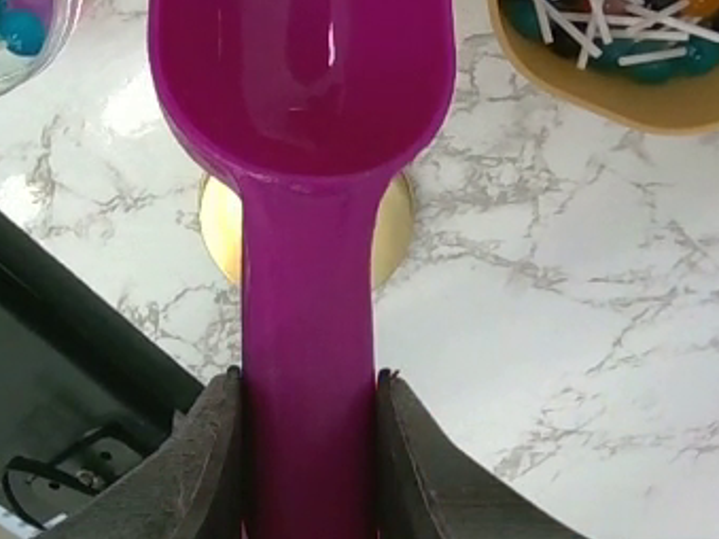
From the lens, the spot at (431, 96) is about 12 centimetres away.
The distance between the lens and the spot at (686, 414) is 40 centimetres.
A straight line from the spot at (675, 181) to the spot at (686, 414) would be 13 centimetres long.
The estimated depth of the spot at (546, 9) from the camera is 26 centimetres.
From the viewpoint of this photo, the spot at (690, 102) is 27 centimetres away.
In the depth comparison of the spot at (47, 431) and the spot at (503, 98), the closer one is the spot at (503, 98).
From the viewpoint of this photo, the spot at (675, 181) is 32 centimetres away.
